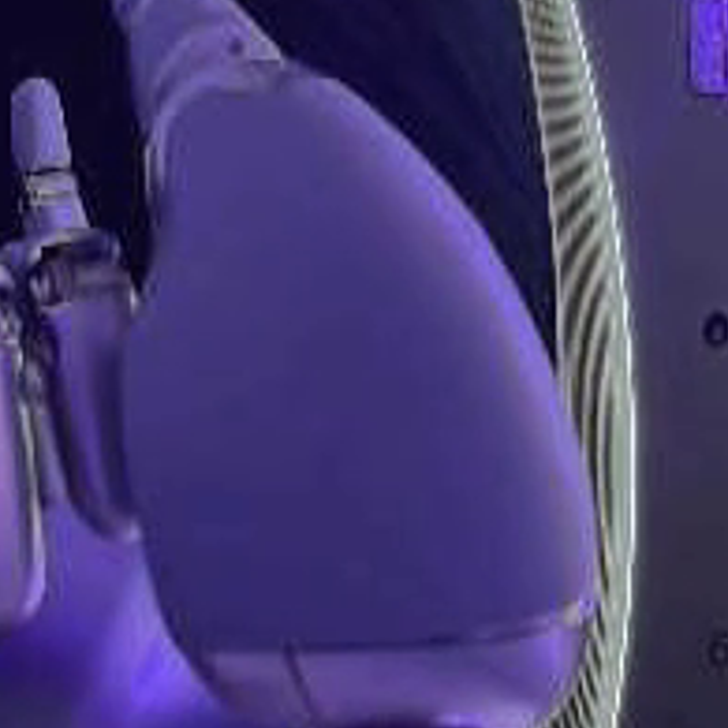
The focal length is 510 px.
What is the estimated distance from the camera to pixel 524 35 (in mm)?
1631

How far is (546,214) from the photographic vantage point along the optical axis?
1.498 meters

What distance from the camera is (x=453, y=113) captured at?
3.928ft

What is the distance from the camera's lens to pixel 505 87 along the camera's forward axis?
1439 millimetres

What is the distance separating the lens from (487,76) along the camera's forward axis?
1364mm

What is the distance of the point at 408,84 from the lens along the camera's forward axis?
108.3cm

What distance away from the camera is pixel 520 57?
5.160 ft
